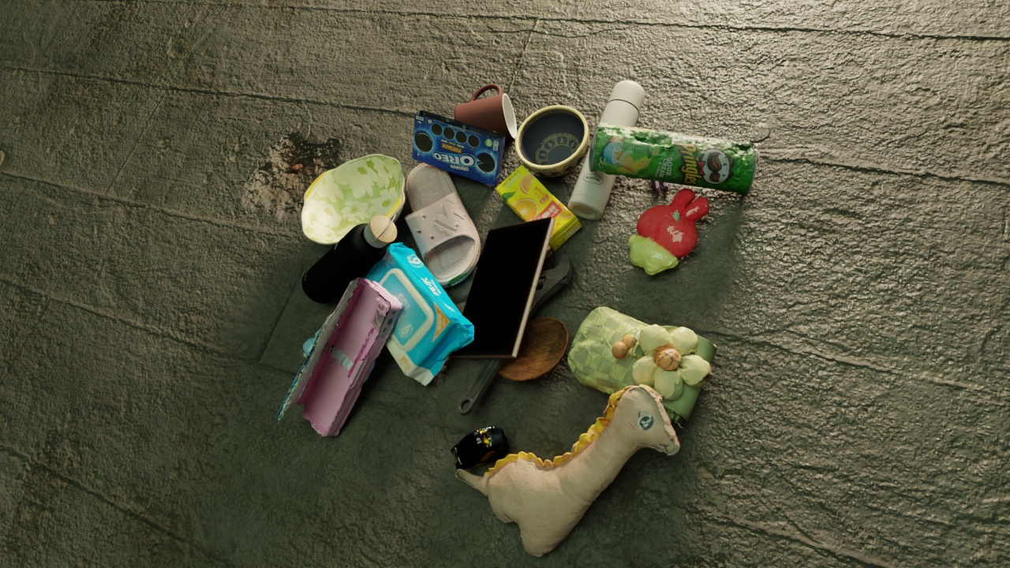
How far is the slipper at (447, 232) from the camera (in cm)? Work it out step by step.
Edge pixels: (411, 169), (466, 277)
Actual span across the view ≈ 19.0 cm
Span in the image = √((466 - 411)² + (277 - 169)²) = 121 px
Focal length ≈ 720 px
Depth = focal length × actual span / span in the image = 720 × 19.0 / 121 = 113.1 cm
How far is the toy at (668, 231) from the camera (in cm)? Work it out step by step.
Edge pixels: (689, 188), (647, 273)
Actual span across the view ≈ 13.2 cm
Span in the image = √((689 - 647)² + (273 - 188)²) = 95 px
Depth = focal length × actual span / span in the image = 720 × 13.2 / 95 = 100.0 cm
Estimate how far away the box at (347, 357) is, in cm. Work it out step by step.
Edge pixels: (377, 282), (307, 421)
Actual span across the view ≈ 22.0 cm
Span in the image = √((377 - 307)² + (421 - 282)²) = 156 px
Depth = focal length × actual span / span in the image = 720 × 22.0 / 156 = 101.5 cm
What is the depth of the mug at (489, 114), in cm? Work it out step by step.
Edge pixels: (454, 113), (515, 113)
Actual span across the view ≈ 9.9 cm
Span in the image = 515 - 454 = 61 px
Depth = focal length × actual span / span in the image = 720 × 9.9 / 61 = 116.9 cm
